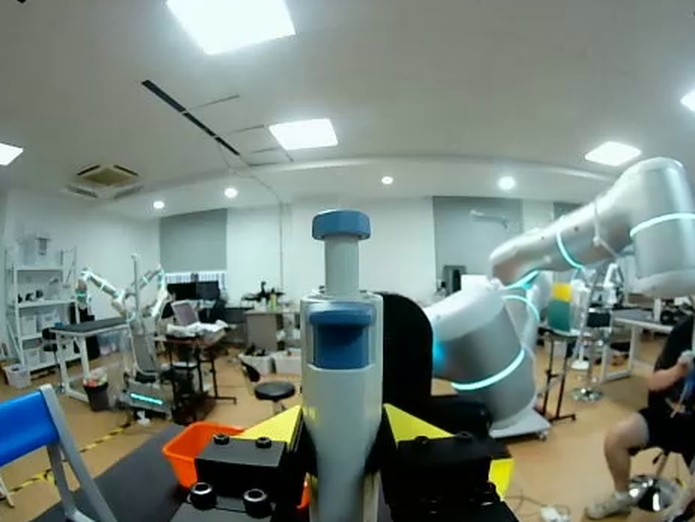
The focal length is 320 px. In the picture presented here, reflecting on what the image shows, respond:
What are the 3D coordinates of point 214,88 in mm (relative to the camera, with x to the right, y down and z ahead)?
(-1006, -1362, 2073)

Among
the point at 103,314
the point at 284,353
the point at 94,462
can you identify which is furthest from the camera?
the point at 103,314

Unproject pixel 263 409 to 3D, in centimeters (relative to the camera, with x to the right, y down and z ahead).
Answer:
(-74.9, 130.9, 255.6)

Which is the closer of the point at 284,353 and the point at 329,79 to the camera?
the point at 329,79

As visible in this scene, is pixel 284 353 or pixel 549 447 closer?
pixel 549 447

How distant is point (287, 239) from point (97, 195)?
10.918 feet

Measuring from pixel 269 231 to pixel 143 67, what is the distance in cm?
402.8

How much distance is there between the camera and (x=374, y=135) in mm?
3227

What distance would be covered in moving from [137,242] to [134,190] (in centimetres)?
165.1

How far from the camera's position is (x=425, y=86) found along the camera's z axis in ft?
7.399

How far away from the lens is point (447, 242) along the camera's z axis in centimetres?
528.9

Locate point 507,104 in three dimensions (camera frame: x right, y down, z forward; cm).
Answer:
(141.6, -141.7, 236.0)

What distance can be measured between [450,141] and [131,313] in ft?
12.109

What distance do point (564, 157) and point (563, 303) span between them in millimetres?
2364

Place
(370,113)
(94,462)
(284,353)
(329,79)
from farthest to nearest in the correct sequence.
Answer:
(284,353) → (370,113) → (329,79) → (94,462)

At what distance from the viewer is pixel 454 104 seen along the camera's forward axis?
2506 millimetres

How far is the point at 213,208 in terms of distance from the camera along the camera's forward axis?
5.576 metres

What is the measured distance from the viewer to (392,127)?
3.040 metres

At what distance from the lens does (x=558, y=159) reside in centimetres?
333.3

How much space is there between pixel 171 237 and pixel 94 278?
12.097 ft

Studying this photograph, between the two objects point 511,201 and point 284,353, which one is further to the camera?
point 511,201

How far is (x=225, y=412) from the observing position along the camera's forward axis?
95.98 inches

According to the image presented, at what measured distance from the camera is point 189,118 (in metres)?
2.432
